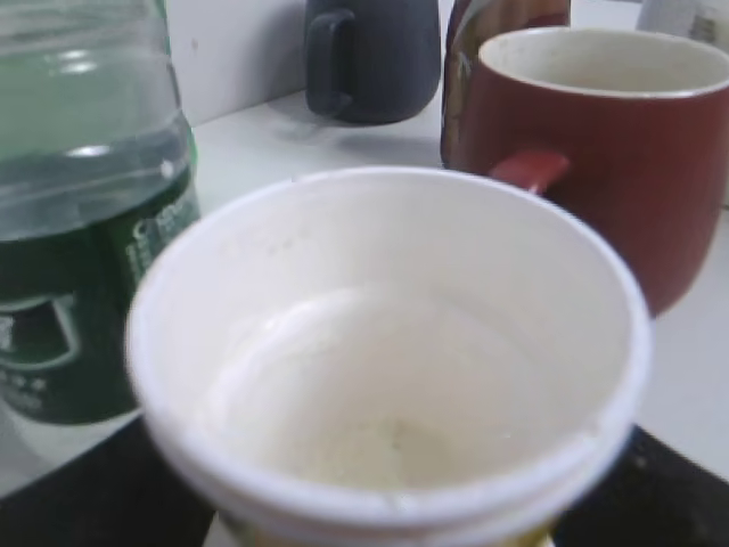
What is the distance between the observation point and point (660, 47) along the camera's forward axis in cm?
19.5

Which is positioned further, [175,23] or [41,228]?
[175,23]

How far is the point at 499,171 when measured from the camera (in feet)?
0.51

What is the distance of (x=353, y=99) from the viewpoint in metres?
0.34

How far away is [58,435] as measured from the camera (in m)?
0.13

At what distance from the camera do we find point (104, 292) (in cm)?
11.7

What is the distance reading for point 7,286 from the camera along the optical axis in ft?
0.36

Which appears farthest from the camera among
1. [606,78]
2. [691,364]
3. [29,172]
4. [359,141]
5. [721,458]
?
[359,141]

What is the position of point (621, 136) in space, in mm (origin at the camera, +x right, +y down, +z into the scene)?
(68, -31, 149)

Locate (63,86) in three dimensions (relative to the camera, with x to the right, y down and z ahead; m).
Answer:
(-0.055, -0.031, 0.104)

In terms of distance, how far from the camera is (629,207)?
0.16 meters

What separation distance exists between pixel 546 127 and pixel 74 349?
0.13 meters

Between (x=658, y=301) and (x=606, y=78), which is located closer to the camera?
(x=658, y=301)

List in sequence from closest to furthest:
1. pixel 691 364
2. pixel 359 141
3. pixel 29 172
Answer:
1. pixel 29 172
2. pixel 691 364
3. pixel 359 141

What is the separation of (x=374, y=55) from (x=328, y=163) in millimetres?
73

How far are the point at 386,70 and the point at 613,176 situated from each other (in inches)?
8.18

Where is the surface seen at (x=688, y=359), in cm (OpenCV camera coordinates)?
(10.1, 3.3, 17.7)

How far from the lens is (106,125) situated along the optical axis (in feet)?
0.36

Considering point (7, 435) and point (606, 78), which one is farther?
point (606, 78)

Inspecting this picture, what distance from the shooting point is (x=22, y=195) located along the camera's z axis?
105mm

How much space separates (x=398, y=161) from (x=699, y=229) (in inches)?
6.64

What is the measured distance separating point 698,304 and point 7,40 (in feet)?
0.70

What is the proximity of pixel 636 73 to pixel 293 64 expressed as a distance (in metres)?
0.27
